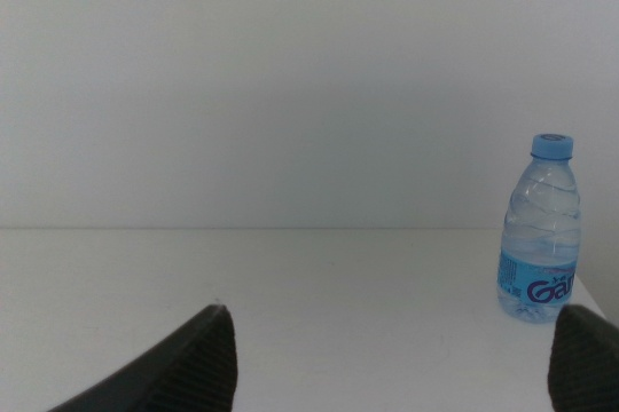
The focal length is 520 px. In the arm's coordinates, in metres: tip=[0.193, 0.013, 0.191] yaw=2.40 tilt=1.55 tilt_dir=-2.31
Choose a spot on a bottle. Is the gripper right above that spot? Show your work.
Bottle: pixel (541, 234)
Going straight down, the gripper lands: below the image
Gap right in the image ≈ 0.143 m
Gap up in the image ≈ 0.300 m
Image right, in the arm's axes = (cos(yaw), sin(yaw)) = (cos(2.40), sin(2.40)) = (-0.737, 0.675)
Image up, in the arm's axes = (-sin(yaw), cos(yaw)) = (-0.675, -0.737)
Move = gap right · image right + gap up · image up = 0.143 · (-0.737, 0.675) + 0.300 · (-0.675, -0.737) = (-0.308, -0.125) m
Goal = tip + move = (0.193, 0.013) + (-0.308, -0.125) = (-0.115, -0.112) m
Distance to move = √((-0.308)² + (-0.125)²) = 0.332 m
Lined up (within 0.02 m)? 0.332 ≥ 0.02, so no
